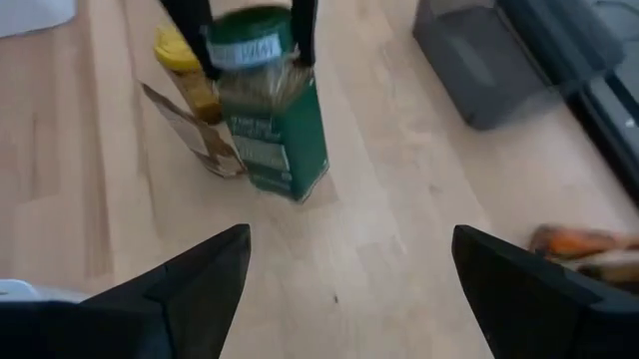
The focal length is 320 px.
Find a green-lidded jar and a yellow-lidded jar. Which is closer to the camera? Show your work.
Green-lidded jar: pixel (272, 114), depth ≈ 16.4 cm
Yellow-lidded jar: pixel (174, 54), depth ≈ 27.2 cm
Depths: 16.4 < 27.2
Closer: green-lidded jar
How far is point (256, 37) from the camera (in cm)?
14.1
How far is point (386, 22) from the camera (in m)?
0.427
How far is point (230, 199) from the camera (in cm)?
34.0
